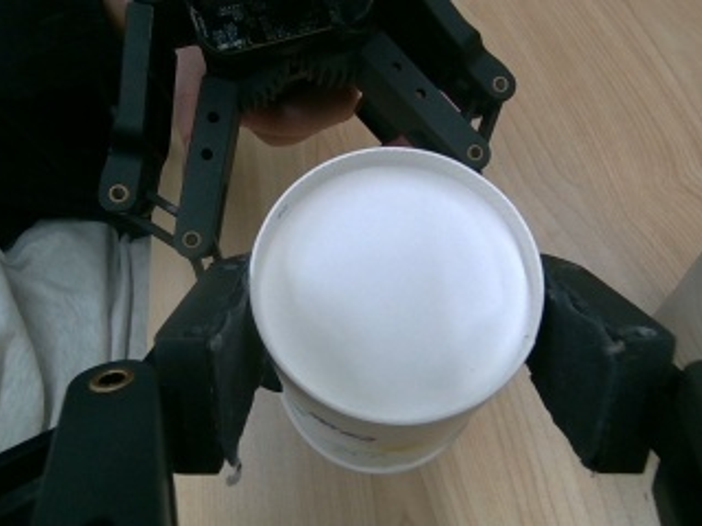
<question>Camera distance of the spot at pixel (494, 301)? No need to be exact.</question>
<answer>~82 mm.</answer>
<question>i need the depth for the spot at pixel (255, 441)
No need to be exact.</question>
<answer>~233 mm.</answer>
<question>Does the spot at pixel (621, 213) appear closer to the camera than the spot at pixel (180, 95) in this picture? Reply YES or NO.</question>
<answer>NO.</answer>
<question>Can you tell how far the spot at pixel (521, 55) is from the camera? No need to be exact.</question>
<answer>~312 mm.</answer>
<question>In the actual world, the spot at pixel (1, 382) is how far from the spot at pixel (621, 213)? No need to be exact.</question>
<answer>~322 mm.</answer>
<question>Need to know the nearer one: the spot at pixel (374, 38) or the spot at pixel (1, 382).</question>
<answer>The spot at pixel (374, 38).</answer>
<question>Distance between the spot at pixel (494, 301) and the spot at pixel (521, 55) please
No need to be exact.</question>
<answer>~284 mm.</answer>
